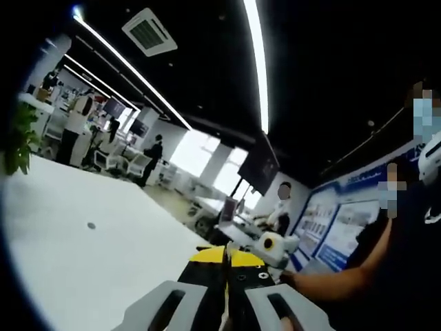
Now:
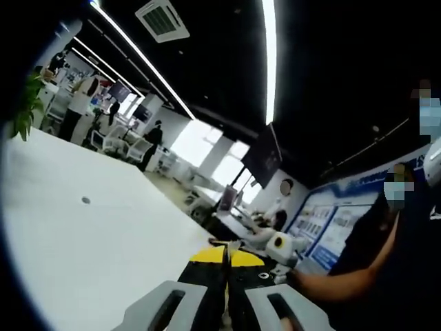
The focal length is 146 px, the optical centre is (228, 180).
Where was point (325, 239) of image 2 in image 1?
[330, 238]
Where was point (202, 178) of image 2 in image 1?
[203, 189]
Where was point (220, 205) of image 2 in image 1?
[221, 216]
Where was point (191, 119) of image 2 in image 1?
[187, 129]
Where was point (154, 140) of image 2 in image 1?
[155, 155]
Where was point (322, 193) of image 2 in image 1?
[323, 192]
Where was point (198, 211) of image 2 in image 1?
[202, 221]
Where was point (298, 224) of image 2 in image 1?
[302, 225]
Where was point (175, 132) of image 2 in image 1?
[173, 144]
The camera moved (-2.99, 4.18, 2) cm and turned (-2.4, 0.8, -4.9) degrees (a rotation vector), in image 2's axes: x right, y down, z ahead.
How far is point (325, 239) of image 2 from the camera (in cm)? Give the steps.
Match in image 1: (330, 238)
Lens distortion: too large to triangulate
Depth ≈ 179.9 cm
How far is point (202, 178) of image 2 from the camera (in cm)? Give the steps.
Match in image 1: (203, 189)
Lens distortion: small
Without the rotation = (203, 189) rotated by (2.4, -0.8, 4.9) degrees = (201, 181)
Shift in y = 181 - 178 = 3 px, too small to triangulate
Depth ≈ 482.7 cm
